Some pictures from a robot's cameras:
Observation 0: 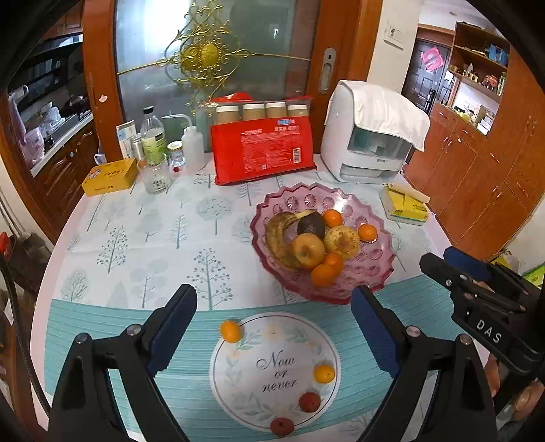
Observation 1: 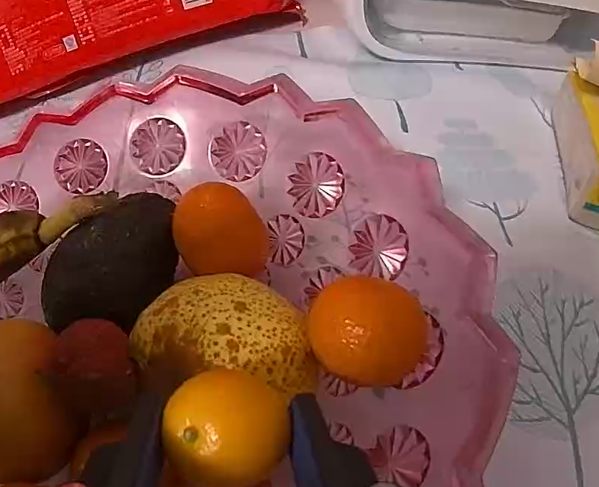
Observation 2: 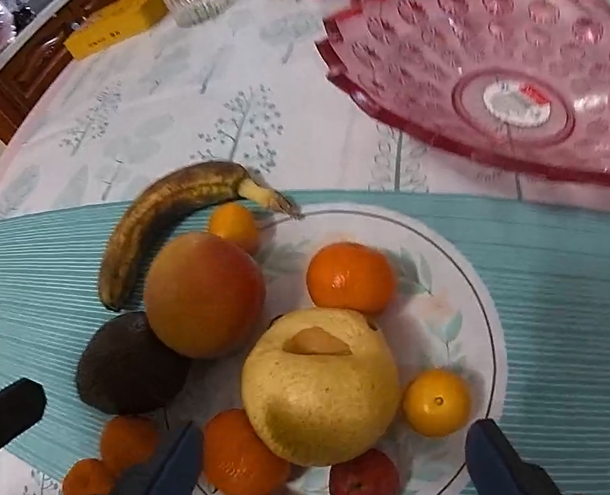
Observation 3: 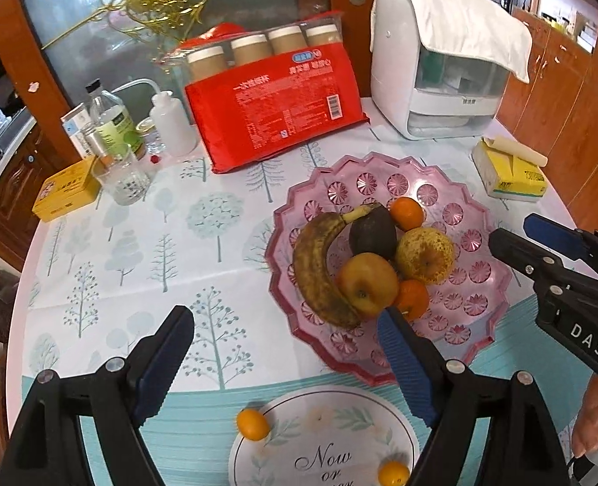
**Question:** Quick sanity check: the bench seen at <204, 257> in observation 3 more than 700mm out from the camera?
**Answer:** no

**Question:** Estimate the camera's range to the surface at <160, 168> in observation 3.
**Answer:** About 450mm.

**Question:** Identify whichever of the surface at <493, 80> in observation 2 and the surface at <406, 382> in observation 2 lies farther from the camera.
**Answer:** The surface at <493, 80> in observation 2 lies farther out.

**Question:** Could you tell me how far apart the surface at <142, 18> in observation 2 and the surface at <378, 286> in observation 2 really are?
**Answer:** It comes to 585mm.

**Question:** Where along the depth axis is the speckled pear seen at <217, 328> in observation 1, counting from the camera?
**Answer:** The camera is 144mm from the speckled pear seen at <217, 328> in observation 1.

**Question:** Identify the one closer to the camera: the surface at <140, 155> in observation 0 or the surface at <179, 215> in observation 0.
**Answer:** Going with the surface at <179, 215> in observation 0.

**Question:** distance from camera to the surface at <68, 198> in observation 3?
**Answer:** About 393mm from the camera.

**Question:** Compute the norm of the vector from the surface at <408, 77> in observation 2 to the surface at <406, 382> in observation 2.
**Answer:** I'd say 219mm.

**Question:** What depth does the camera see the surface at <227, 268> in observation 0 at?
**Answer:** I'd estimate 376mm.

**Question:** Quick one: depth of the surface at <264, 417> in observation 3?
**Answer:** 229mm or so.

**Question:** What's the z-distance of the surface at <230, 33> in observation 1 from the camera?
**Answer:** Approximately 361mm.

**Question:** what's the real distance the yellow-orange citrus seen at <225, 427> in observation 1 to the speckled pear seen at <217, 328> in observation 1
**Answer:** About 51mm, straight-line.

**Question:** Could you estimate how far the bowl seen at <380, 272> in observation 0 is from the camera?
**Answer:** About 328mm.

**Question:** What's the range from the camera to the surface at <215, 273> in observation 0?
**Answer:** That's 367mm.

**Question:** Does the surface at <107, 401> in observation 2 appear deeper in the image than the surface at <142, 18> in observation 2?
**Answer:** no

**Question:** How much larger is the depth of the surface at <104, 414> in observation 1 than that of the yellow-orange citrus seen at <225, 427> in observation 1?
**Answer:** The gap is 45mm.

